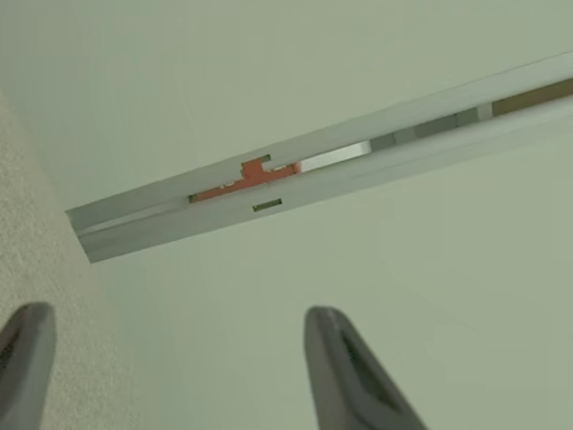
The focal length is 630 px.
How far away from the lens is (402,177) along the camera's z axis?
0.778m

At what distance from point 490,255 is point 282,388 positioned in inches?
12.73

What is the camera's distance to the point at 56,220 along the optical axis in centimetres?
40.7

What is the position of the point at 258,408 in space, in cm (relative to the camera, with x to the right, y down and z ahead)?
(-3.9, 28.4, 90.4)

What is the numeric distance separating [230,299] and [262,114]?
0.244 m

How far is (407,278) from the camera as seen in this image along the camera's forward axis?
0.835 m

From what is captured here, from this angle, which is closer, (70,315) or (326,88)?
(70,315)

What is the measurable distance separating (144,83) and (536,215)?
48.7 cm

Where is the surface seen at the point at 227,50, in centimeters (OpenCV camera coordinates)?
(-6.5, -17.8, 69.9)

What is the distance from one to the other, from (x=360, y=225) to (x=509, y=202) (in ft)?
0.565

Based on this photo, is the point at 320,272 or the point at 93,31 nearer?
the point at 93,31

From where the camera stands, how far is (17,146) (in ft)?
1.242

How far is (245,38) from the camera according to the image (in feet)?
2.287

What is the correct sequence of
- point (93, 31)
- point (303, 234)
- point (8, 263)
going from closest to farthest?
point (8, 263) → point (93, 31) → point (303, 234)

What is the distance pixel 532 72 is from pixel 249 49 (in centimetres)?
30.3

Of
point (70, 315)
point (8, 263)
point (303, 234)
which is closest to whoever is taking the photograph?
point (8, 263)

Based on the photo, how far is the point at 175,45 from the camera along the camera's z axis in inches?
27.16

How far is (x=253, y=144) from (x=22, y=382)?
0.677 m

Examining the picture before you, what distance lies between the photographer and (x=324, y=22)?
2.295ft

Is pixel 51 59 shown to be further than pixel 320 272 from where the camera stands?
No

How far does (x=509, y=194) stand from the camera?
2.630 ft

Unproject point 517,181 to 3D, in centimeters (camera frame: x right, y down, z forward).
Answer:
(26.1, -3.6, 79.6)

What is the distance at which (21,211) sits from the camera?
34.6 cm
